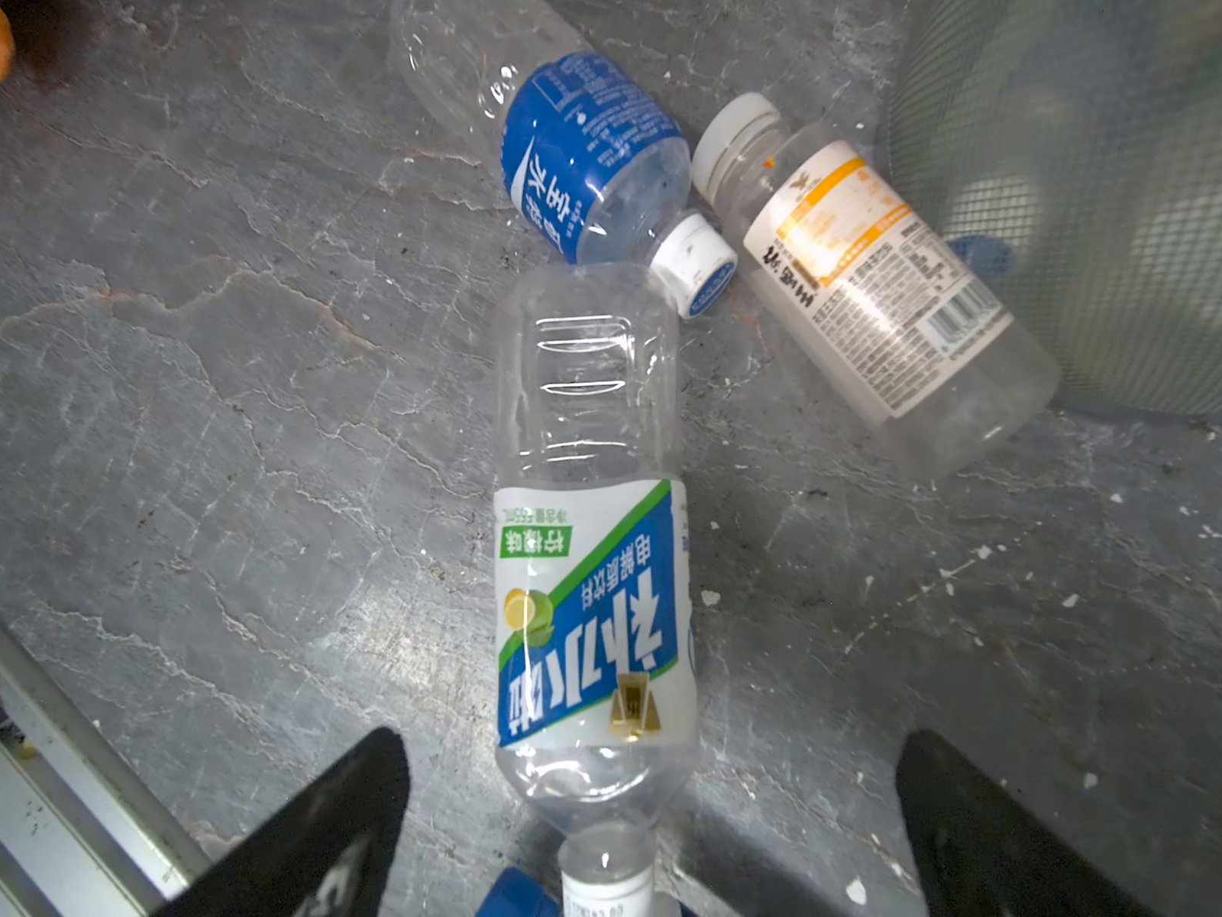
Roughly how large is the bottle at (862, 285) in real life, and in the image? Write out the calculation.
Real size ≈ 14.8 cm
Opposite edges: (713, 121), (1001, 439)
Size in pixels = √((1001 − 713)² + (439 − 121)²) = 429 px
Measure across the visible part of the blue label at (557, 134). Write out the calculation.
Real size ≈ 4.5 cm
Opposite edges: (515, 99), (611, 179)
Size in pixels = √((611 − 515)² + (179 − 99)²) = 125 px
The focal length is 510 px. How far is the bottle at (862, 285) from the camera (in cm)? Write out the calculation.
Depth = focal length × real size / size in pixels = 510 × 14.8 / 429 = 17.6 cm
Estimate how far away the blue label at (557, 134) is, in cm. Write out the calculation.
Depth = focal length × real size / size in pixels = 510 × 4.5 / 125 = 18.4 cm
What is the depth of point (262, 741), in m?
0.21
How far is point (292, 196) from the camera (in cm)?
24.8
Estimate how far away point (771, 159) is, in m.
0.18
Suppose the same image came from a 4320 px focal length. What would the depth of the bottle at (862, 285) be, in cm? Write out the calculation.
Depth = focal length × real size / size in pixels = 4320 × 14.8 / 429 = 149.0 cm
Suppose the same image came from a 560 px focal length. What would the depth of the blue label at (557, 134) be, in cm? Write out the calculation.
Depth = focal length × real size / size in pixels = 560 × 4.5 / 125 = 20.2 cm
